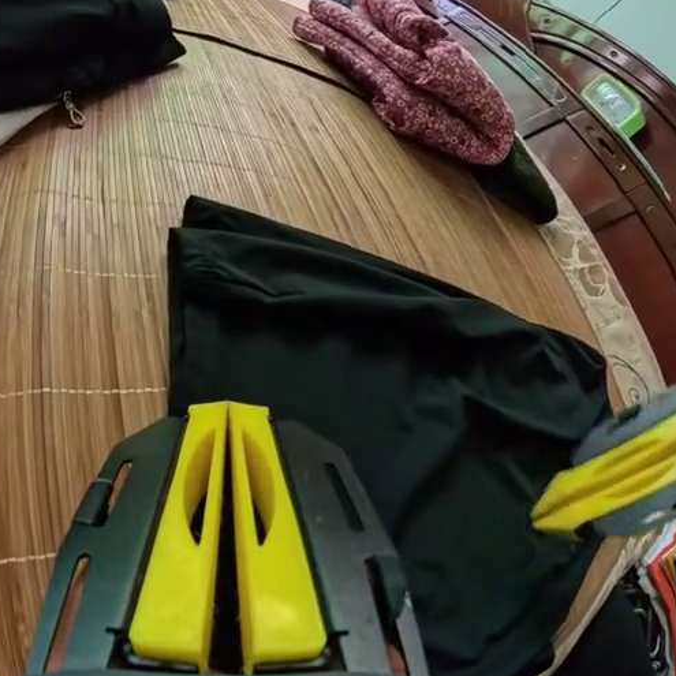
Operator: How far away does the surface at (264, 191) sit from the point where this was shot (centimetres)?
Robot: Roughly 29.5 centimetres
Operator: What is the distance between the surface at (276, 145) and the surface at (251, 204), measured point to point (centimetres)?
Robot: Roughly 11.0 centimetres
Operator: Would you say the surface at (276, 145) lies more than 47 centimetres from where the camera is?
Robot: No
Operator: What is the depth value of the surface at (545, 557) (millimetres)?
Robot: Roughly 274 millimetres
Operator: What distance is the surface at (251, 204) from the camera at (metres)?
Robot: Roughly 0.278 metres
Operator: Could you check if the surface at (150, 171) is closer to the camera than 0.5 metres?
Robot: Yes
